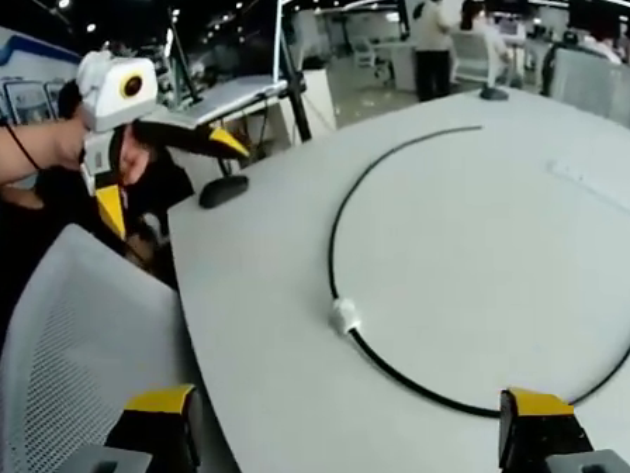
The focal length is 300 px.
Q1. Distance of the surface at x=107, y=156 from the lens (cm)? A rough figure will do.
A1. 22 centimetres

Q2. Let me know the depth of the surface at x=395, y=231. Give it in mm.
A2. 349 millimetres

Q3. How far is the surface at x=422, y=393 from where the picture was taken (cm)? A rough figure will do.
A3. 19 centimetres

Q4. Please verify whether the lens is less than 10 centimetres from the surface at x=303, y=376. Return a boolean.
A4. false

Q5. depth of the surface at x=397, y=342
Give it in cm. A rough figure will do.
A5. 24 centimetres

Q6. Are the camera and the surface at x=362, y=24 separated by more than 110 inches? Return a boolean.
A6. true

